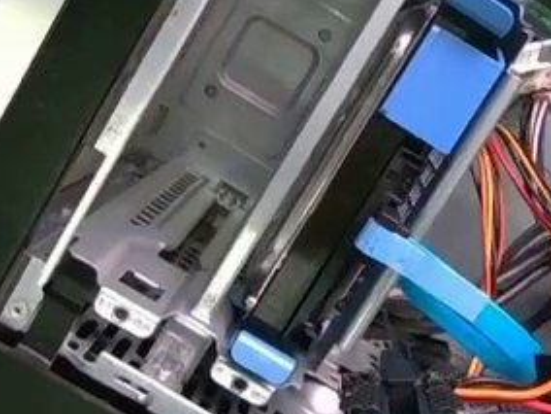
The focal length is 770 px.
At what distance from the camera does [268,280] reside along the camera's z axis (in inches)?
8.40

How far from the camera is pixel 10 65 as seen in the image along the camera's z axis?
1.215 ft

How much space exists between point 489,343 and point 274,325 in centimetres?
5.8

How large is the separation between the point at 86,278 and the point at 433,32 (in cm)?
11.0

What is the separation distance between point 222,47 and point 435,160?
17.7 centimetres

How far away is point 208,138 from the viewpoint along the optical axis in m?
0.365

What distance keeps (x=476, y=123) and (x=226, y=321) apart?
87mm

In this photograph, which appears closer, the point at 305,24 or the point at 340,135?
the point at 340,135

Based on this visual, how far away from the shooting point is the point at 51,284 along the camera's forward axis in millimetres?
202

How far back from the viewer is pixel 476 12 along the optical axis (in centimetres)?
18.3

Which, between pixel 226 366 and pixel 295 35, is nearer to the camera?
pixel 226 366

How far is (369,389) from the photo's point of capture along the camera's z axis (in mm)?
158

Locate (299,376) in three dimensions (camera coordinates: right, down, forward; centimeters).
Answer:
(0.7, 4.7, 21.9)

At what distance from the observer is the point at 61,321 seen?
0.204m

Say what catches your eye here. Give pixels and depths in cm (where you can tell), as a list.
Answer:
- flat blue cable (449, 308)
- disk (392, 210): 20.3 cm

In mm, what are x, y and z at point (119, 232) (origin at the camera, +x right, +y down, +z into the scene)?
(-48, 7, 245)

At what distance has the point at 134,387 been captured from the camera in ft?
0.680

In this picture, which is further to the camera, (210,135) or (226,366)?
(210,135)
